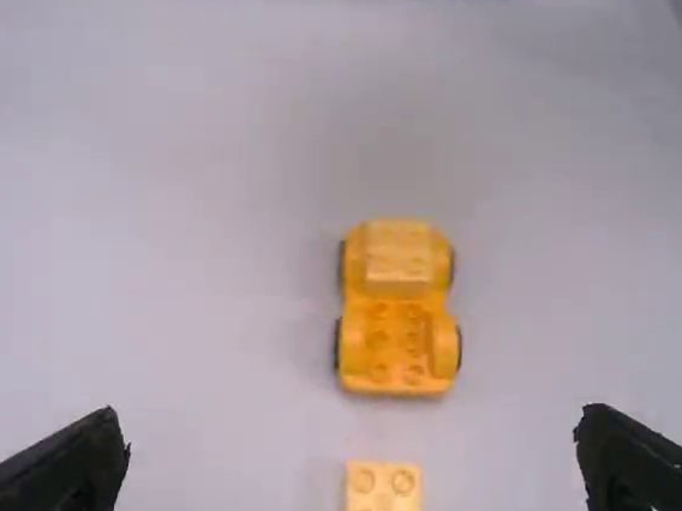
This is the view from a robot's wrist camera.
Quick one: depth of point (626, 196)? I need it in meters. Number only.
0.304

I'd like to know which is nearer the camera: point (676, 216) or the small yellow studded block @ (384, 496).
small yellow studded block @ (384, 496)

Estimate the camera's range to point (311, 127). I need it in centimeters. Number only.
34.1

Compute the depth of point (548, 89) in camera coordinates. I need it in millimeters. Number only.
363

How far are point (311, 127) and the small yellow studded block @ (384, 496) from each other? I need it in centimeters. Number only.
24.7

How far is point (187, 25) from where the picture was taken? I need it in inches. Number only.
16.3

